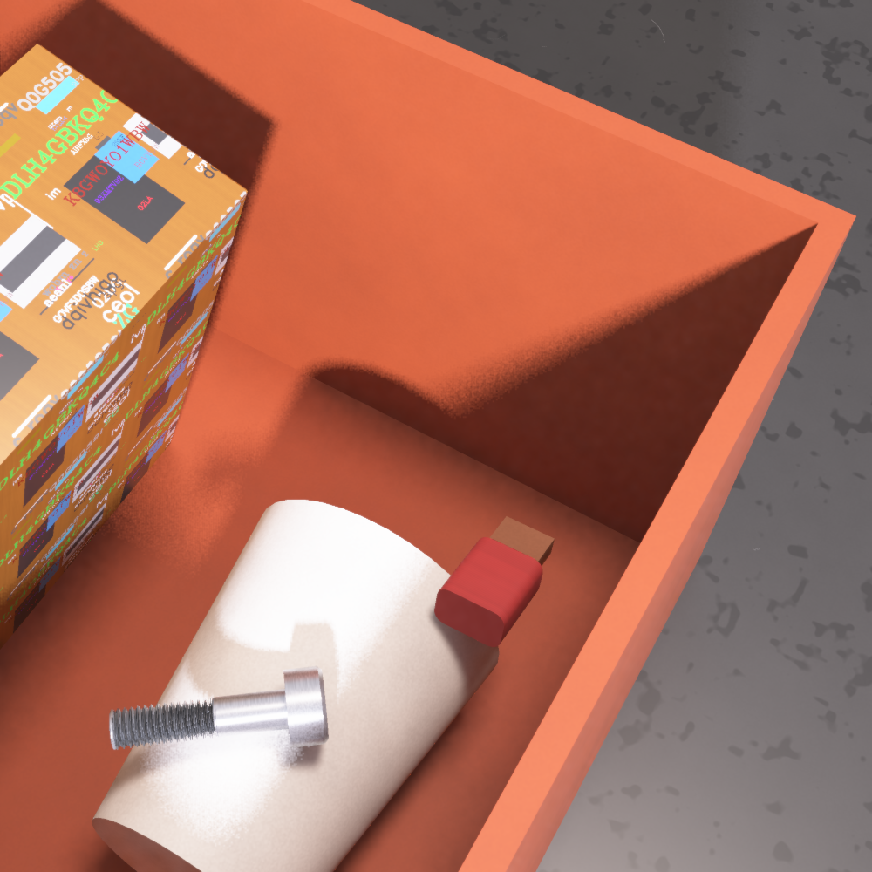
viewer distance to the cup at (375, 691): 34.9 cm.
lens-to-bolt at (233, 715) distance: 32.5 cm.
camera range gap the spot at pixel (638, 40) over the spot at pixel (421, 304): 18.2 cm.
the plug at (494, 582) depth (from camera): 35.2 cm.
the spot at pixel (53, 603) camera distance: 43.4 cm.
